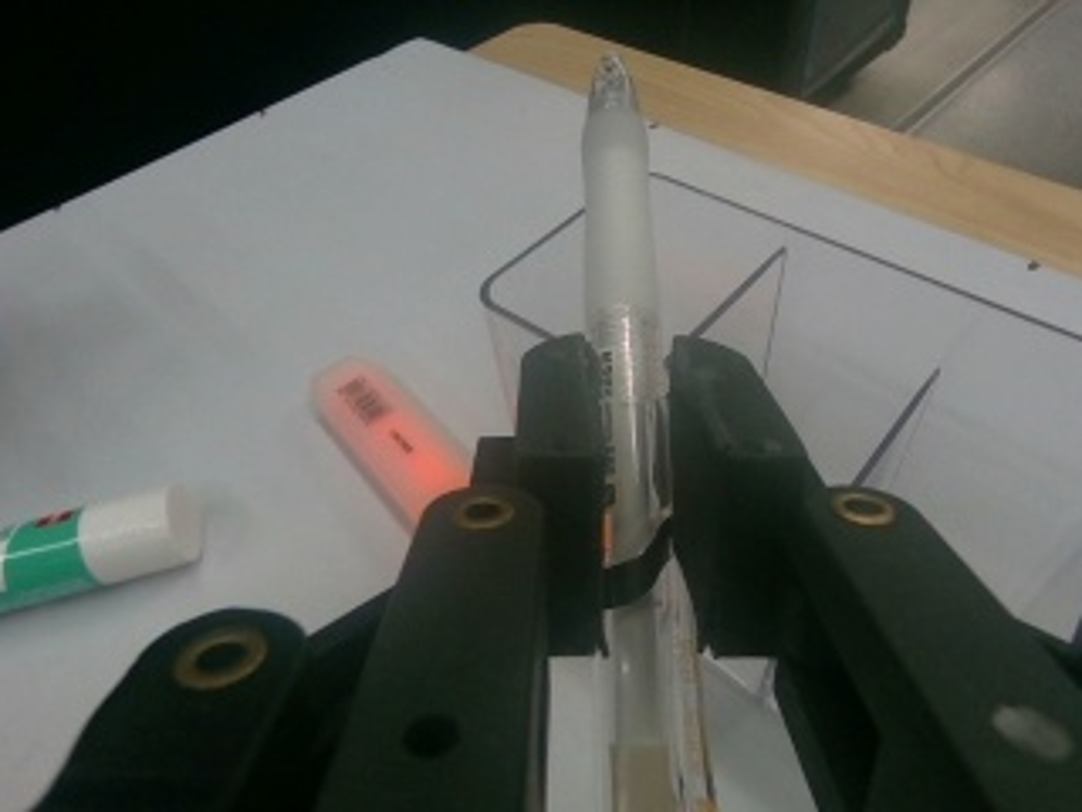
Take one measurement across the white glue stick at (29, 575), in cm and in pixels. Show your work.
Physical size ≈ 2.3 cm
Edge pixels: (17, 527), (37, 602)
Apparent size = √((37 − 17)² + (602 − 527)²) = 78 px
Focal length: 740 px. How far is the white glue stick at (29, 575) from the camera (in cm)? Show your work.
Depth = focal length × physical size / apparent size = 740 × 2.3 / 78 = 21.8 cm
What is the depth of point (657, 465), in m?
0.098
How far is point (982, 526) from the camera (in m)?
0.178
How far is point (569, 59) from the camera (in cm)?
50.1
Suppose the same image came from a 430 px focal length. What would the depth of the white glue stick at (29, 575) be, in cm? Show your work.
Depth = focal length × physical size / apparent size = 430 × 2.3 / 78 = 12.7 cm
